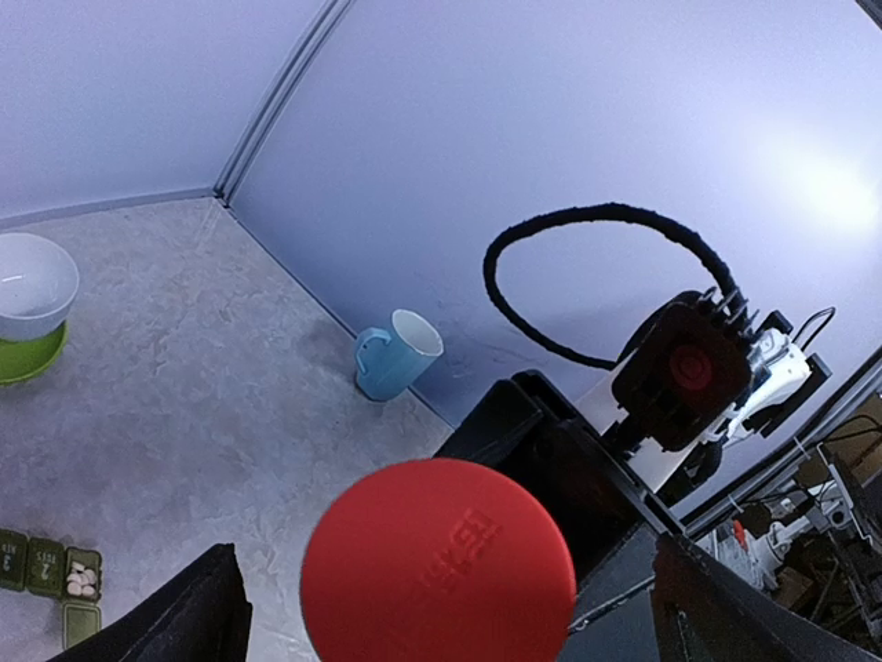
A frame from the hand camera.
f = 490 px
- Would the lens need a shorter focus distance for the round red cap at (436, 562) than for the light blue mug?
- Yes
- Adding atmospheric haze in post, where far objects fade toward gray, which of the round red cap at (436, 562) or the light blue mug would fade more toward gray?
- The light blue mug
